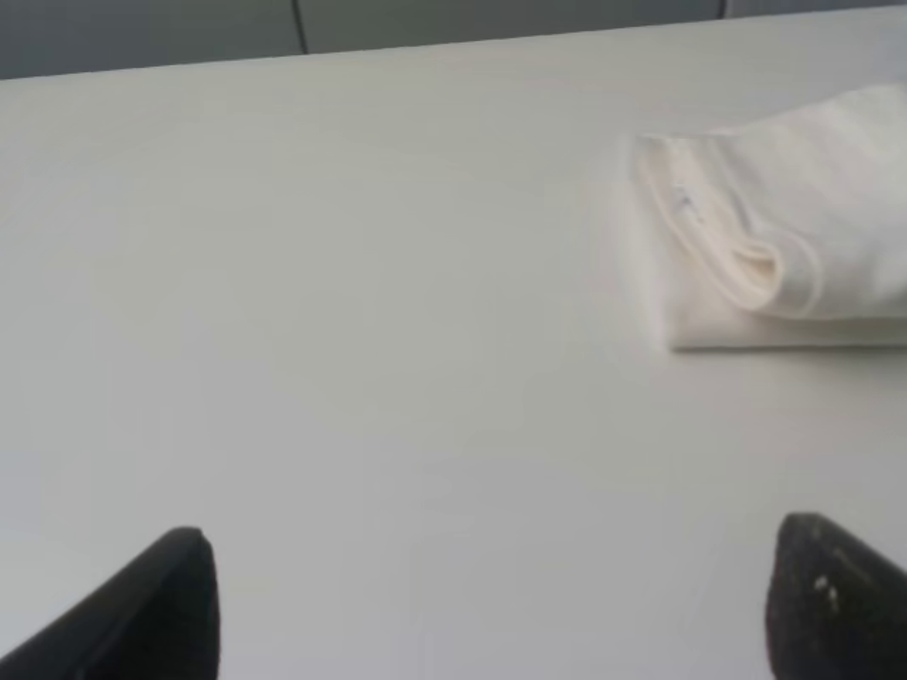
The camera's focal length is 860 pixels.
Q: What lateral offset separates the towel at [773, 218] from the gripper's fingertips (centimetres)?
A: 17 centimetres right to line up with the towel at [773, 218].
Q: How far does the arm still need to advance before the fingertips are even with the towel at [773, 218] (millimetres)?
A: Roughly 362 millimetres.
